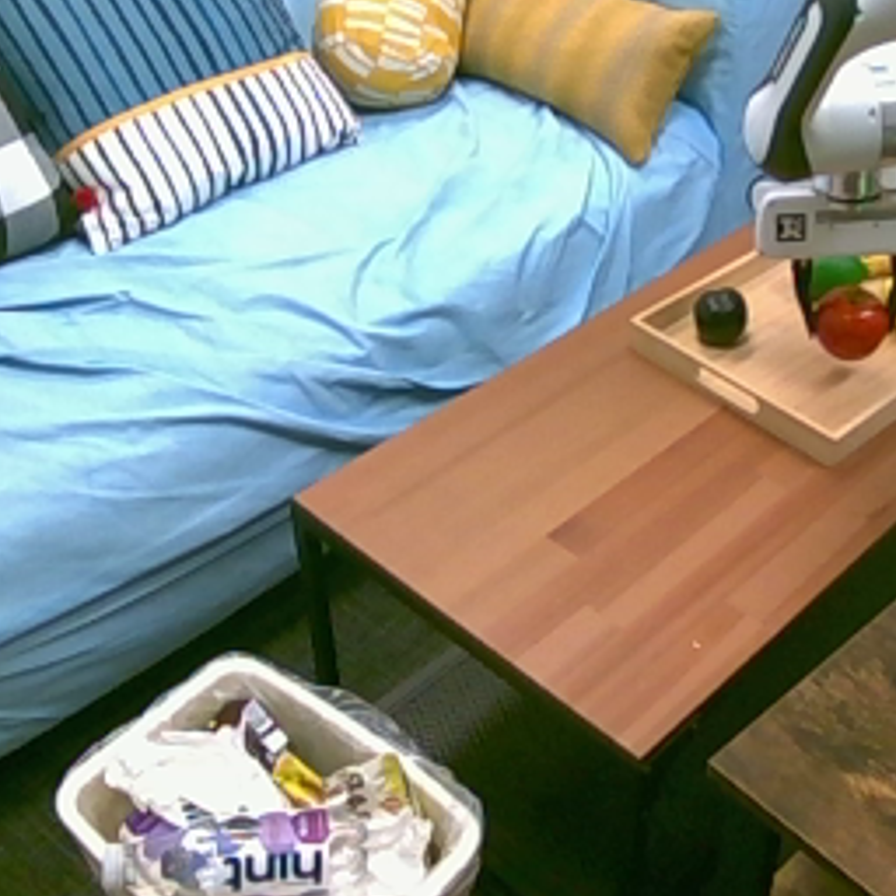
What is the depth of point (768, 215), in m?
1.421
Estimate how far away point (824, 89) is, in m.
1.172
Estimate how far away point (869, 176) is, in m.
1.367
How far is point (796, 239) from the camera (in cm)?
143.1
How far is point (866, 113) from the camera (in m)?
1.242
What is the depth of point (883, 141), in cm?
125.1
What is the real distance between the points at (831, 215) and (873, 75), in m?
0.194
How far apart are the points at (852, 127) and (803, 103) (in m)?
0.073
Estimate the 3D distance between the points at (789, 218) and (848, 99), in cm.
20.4
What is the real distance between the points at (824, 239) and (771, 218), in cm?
5.9
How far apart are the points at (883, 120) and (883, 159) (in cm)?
3.9
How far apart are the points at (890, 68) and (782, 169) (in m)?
0.137
